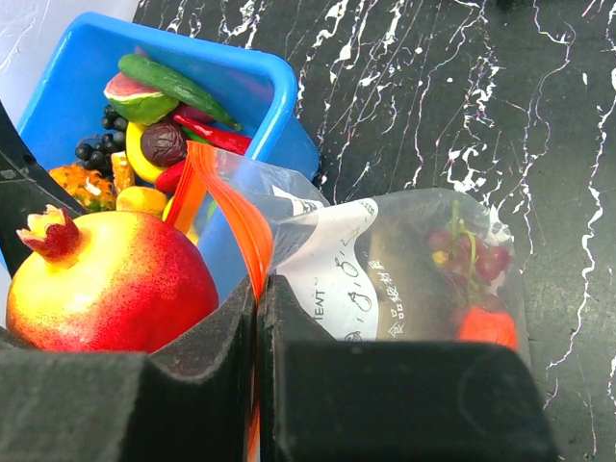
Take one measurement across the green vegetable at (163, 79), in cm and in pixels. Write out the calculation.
Actual span ≈ 13.3 cm
Edges: (121, 58), (225, 110)
Span in pixels = √((225 − 121)² + (110 − 58)²) = 116 px
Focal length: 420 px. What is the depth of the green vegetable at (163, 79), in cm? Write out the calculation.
Distance from the camera = focal length × actual span ÷ span in pixels = 420 × 13.3 ÷ 116 = 48.2 cm
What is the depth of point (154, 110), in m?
0.477
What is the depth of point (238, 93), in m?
0.405
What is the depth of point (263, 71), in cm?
32.5
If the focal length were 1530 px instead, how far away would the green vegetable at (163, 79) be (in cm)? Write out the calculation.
Distance from the camera = focal length × actual span ÷ span in pixels = 1530 × 13.3 ÷ 116 = 175.4 cm
